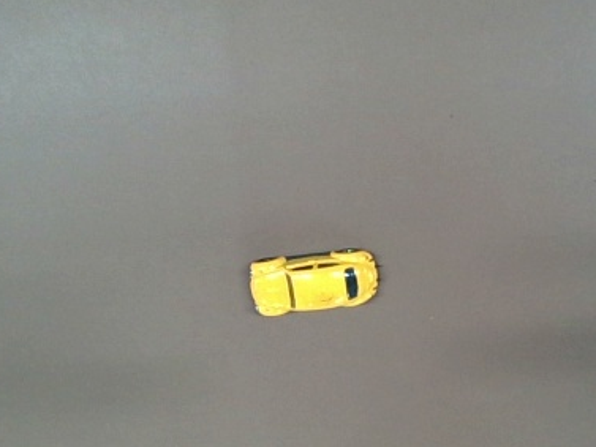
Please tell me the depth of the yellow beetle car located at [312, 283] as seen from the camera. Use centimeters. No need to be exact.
49cm

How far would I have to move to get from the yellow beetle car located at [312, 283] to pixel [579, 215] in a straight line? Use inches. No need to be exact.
9in

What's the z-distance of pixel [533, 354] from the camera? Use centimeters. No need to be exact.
51cm

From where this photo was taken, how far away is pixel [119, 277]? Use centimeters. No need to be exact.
55cm

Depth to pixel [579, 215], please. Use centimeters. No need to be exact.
49cm

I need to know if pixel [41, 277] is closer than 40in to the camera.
Yes

